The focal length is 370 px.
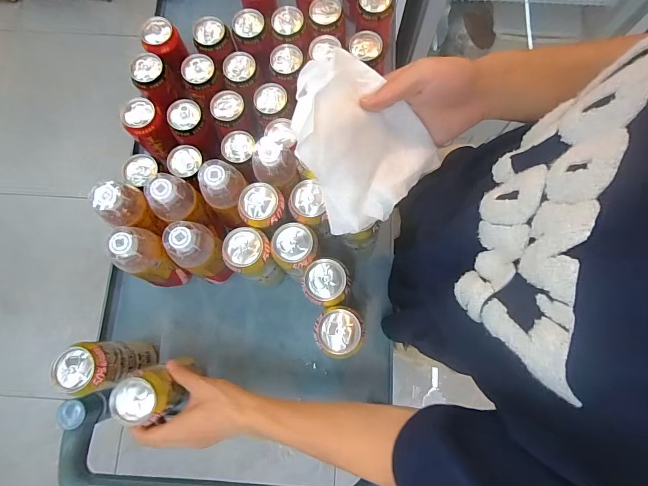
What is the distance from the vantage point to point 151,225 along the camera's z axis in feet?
1.857

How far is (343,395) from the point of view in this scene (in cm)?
60.5

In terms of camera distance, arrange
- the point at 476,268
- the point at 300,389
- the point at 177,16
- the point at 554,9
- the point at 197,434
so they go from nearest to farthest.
the point at 476,268
the point at 197,434
the point at 300,389
the point at 177,16
the point at 554,9

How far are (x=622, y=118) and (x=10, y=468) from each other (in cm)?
199.9

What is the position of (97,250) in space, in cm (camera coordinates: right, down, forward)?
(-96.4, 3.3, 158.2)

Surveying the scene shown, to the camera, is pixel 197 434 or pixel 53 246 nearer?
pixel 197 434

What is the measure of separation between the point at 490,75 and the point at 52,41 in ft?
7.348

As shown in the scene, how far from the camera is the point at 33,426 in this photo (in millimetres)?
1423

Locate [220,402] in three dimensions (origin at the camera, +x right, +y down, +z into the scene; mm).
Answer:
(-128, 197, 460)

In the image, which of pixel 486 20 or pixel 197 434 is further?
pixel 486 20

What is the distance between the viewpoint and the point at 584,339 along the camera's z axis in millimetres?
221

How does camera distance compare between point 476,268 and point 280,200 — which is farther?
point 280,200

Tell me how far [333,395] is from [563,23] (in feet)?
3.775

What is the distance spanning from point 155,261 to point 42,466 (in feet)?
4.791

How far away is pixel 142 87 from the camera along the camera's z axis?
24.15 inches

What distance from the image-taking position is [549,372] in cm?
24.4

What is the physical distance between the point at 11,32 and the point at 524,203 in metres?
2.332

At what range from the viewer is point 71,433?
518mm

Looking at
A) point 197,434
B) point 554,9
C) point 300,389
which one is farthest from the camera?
point 554,9

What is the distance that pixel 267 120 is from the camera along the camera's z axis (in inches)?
23.78

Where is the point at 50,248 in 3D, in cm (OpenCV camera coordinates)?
(-112.9, 2.4, 153.8)

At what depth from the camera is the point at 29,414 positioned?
4.663 ft

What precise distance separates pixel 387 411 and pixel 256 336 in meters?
0.279
